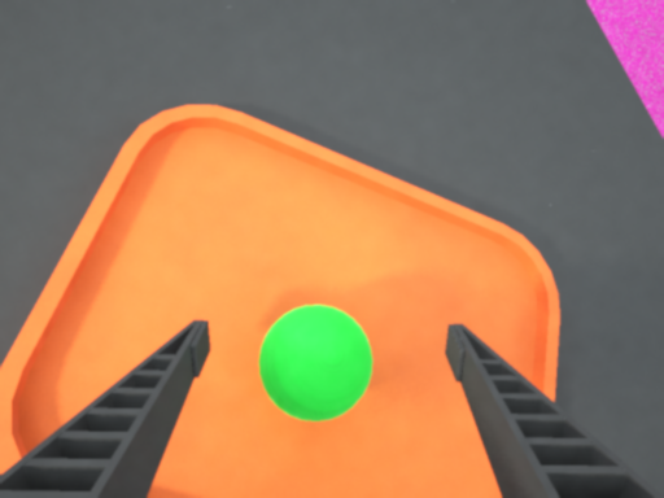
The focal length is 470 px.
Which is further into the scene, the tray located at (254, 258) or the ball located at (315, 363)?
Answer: Probably the tray.
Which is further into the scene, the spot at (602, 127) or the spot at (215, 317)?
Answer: Probably the spot at (602, 127).
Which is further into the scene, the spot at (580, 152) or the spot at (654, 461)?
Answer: Probably the spot at (580, 152).
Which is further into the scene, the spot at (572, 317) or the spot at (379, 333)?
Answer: Probably the spot at (572, 317).
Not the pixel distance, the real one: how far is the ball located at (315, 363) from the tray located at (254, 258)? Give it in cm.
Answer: 7cm
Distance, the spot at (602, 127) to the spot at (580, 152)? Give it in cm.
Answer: About 3cm apart.
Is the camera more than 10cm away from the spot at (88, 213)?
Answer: Yep.
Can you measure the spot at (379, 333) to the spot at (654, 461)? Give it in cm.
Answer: Roughly 17cm in a straight line.
